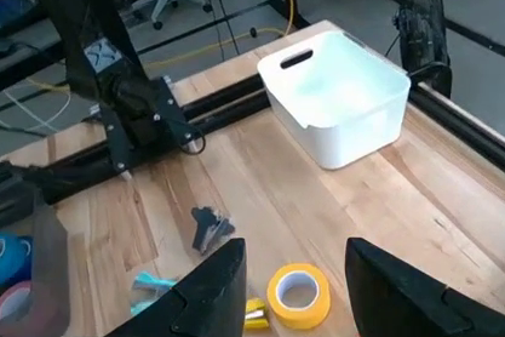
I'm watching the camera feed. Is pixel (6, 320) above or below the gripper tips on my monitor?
In the image, pixel (6, 320) is below the gripper tips.
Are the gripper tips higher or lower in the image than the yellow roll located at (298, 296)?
The gripper tips are higher in the image.
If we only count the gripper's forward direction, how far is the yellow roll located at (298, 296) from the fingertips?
The yellow roll located at (298, 296): 9 inches.
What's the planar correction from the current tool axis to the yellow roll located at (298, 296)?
It's 1 inch right and 7 inches down.
